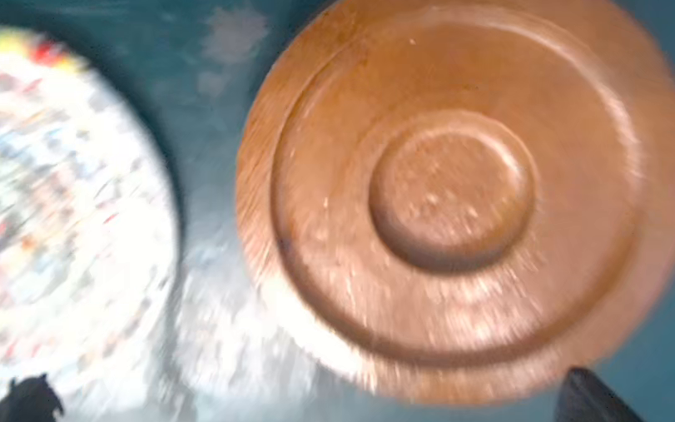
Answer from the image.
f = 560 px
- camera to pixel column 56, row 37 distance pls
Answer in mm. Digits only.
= 133
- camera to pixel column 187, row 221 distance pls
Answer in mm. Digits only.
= 156
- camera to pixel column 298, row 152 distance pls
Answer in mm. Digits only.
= 139
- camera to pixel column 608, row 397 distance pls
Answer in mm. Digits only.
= 93
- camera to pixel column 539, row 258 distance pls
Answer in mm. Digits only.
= 151
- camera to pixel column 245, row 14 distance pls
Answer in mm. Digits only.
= 132
